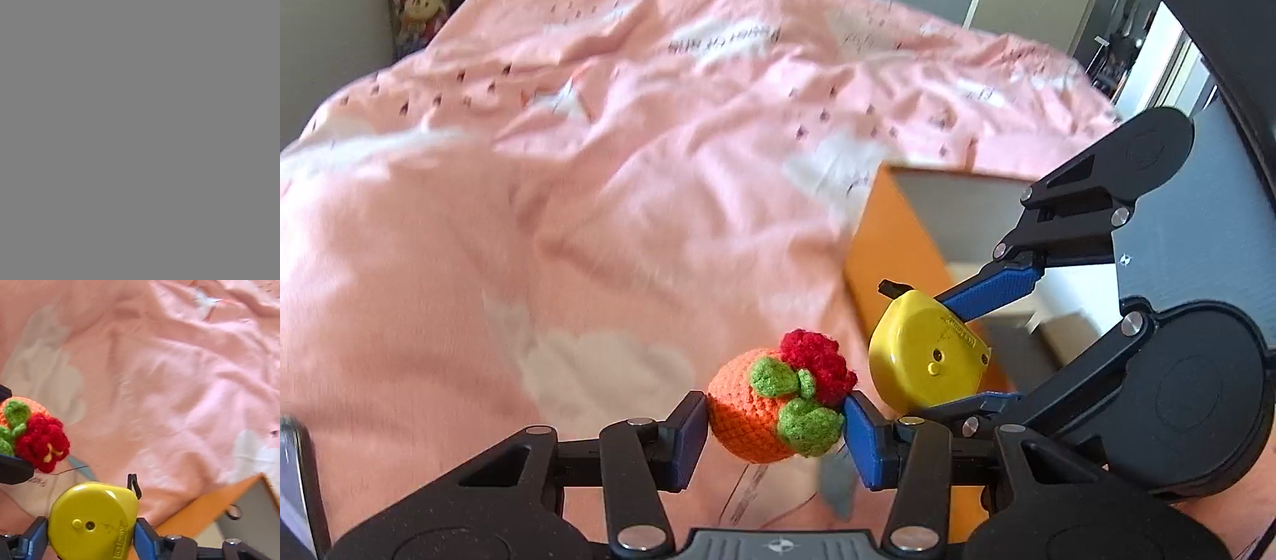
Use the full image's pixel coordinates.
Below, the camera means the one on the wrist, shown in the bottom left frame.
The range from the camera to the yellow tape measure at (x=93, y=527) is 13.0 centimetres.
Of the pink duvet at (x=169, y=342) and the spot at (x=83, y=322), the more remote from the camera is the pink duvet at (x=169, y=342).
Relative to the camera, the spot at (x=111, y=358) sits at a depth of 34.6 centimetres.
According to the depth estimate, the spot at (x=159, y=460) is 31.5 centimetres from the camera.
